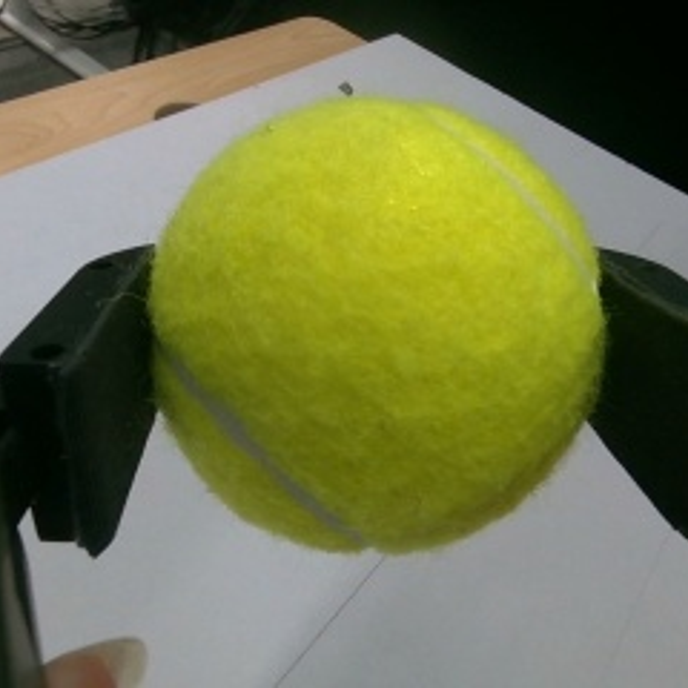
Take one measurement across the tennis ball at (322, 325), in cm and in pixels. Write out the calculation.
Real span ≈ 6.7 cm
Opposite edges: (153, 325), (603, 325)
Span in the image = 603 − 153 = 450 px
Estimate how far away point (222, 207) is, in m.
0.086
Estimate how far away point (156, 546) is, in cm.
23.6
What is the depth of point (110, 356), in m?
0.085
